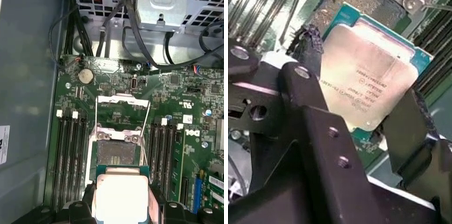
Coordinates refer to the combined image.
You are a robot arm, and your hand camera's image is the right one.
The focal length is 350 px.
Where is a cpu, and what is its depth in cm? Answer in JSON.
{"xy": [365, 75], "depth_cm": 15.1}
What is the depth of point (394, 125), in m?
0.156
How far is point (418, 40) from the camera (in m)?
0.242
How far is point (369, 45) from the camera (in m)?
0.144
